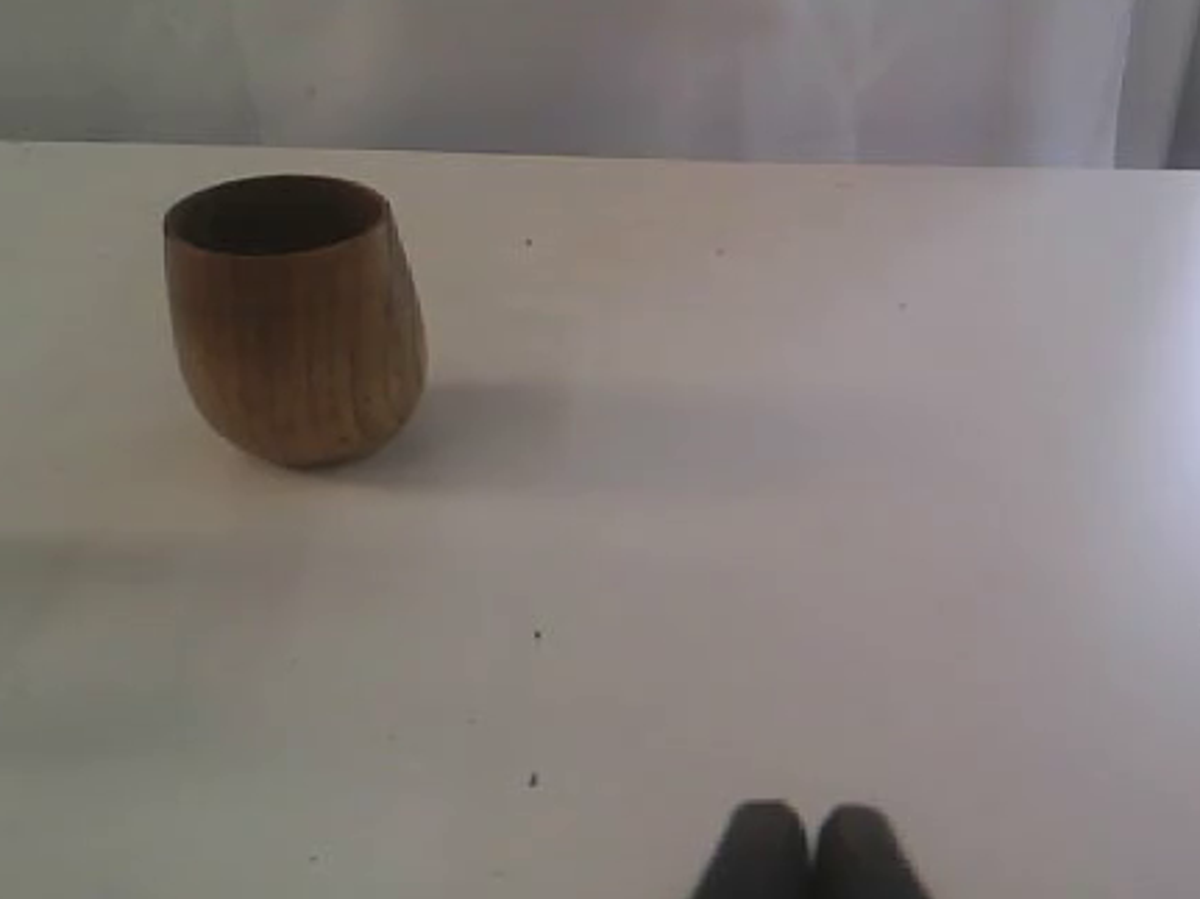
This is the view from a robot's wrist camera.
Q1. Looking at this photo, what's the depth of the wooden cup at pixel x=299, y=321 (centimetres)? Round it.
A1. about 42 cm

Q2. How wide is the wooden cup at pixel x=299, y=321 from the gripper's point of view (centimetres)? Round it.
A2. about 8 cm

